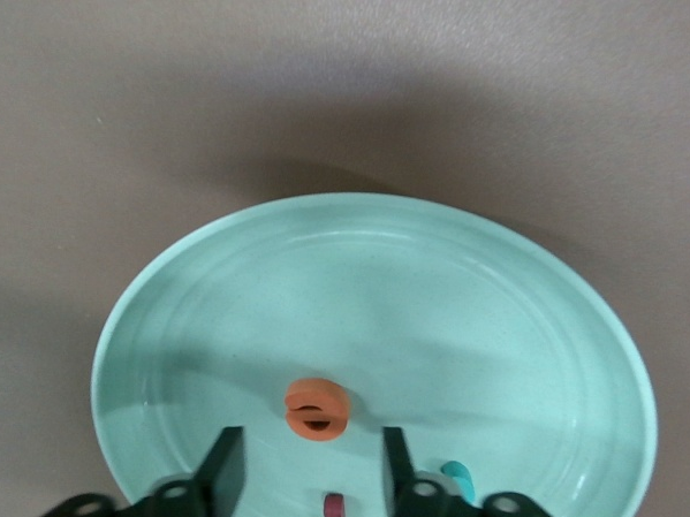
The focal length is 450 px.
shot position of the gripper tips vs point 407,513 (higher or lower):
higher
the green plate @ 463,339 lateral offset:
0.054 metres right
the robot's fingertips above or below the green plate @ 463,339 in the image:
below
